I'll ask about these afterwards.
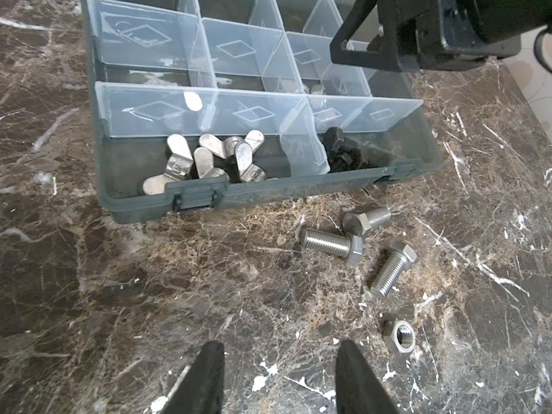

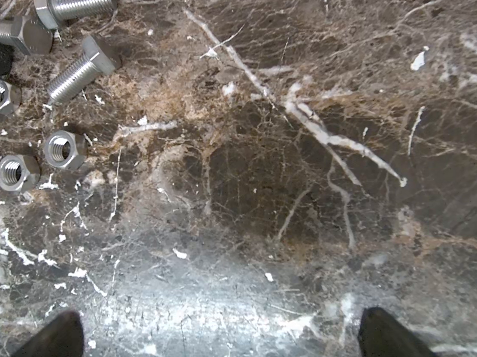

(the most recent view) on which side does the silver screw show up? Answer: left
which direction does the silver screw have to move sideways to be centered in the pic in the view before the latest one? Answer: left
